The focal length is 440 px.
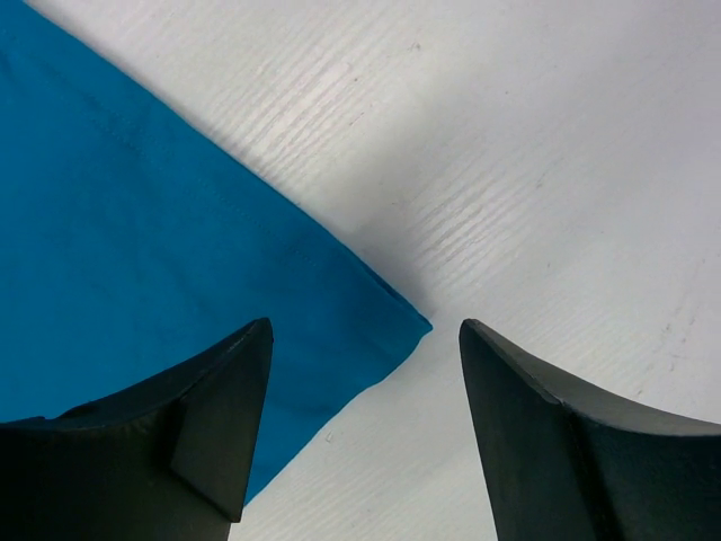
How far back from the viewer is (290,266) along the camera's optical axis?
0.590ft

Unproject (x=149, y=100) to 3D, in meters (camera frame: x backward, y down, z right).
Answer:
(-0.162, -0.065, -0.081)

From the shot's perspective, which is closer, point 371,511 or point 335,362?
point 335,362

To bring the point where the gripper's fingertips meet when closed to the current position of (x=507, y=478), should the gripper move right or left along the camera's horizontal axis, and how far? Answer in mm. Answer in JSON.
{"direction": "right", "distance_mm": 33}

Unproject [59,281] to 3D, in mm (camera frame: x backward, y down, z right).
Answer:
(-177, 1, -126)

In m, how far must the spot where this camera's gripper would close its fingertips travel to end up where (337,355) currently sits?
0.04

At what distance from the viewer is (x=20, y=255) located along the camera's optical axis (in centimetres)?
17.4

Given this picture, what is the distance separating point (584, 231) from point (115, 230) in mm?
189

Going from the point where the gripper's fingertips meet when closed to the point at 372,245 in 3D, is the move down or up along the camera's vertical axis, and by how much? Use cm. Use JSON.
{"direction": "up", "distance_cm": 3.1}

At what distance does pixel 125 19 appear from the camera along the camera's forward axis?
156 millimetres

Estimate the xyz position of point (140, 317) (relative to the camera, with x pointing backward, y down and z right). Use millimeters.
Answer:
(-182, 16, -95)

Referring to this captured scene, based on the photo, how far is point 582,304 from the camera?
190mm

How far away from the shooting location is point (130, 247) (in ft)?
0.57

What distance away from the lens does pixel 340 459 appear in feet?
0.67

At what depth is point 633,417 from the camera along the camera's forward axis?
0.07m

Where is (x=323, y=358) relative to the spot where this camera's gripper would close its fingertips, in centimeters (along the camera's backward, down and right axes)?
(-4.1, 1.7, -1.8)

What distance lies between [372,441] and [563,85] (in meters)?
0.17

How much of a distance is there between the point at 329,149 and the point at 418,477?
6.03 inches

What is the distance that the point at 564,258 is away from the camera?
184 mm

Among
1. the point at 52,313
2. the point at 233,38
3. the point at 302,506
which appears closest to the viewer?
the point at 233,38

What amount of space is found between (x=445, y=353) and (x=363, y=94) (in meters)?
0.11

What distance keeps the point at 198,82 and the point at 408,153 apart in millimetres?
82

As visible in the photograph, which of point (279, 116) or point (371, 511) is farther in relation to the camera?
point (371, 511)

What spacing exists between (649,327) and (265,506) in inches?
7.64

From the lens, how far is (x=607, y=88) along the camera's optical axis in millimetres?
168

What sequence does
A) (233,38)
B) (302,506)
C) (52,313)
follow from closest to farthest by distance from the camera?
(233,38) → (52,313) → (302,506)

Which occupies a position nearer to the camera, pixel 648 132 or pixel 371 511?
pixel 648 132
